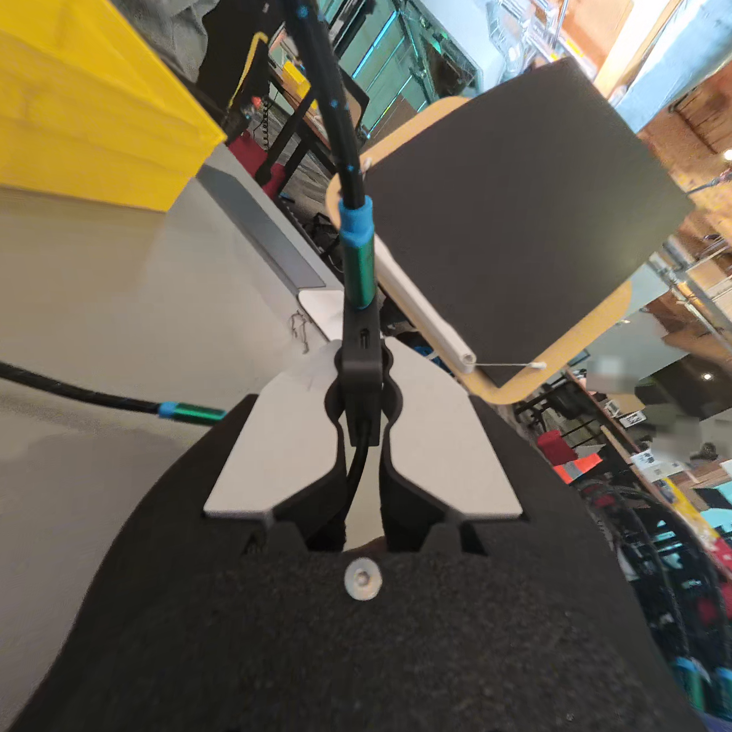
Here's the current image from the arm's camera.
Operator: Give me the depth of pixel 266,168. Roughly is fine.
Robot: about 0.97 meters
Operator: Depth-wise, which is further back, pixel 95,195 or pixel 408,207?
Robot: pixel 408,207
Operator: How far back from the lens is pixel 390,559? Roughly is fine.
Robot: about 0.05 meters
Operator: need distance pixel 675,631 to pixel 95,195
Roughly is fine.
Robot: about 3.56 meters
Operator: camera to pixel 675,631 distance pls
Roughly is fine.
Robot: about 2.09 meters
Operator: In the actual world, pixel 390,559 is how far from pixel 718,224? Roughly is fine.
Robot: about 5.83 meters
Operator: Find the real distance, not the image one, between pixel 701,235 and pixel 408,207. Roughly is fine.
Robot: about 6.17 meters
Operator: Pixel 718,224: more than 6 meters from the lens or not? (Y/N)
Robot: N
